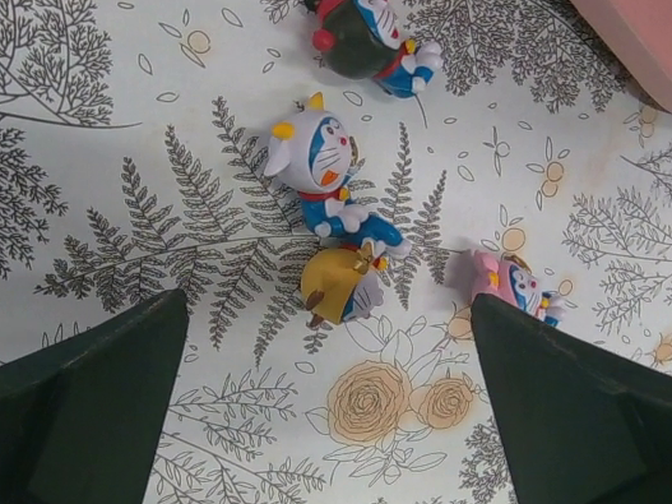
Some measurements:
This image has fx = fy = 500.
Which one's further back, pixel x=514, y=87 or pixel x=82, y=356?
My answer is pixel x=514, y=87.
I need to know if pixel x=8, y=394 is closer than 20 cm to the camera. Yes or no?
Yes
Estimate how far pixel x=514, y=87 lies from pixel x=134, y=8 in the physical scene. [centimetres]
15.1 cm
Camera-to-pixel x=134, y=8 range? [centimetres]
I'd say 15.8 cm.
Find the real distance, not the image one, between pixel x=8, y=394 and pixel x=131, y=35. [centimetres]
roughly 12.6 cm
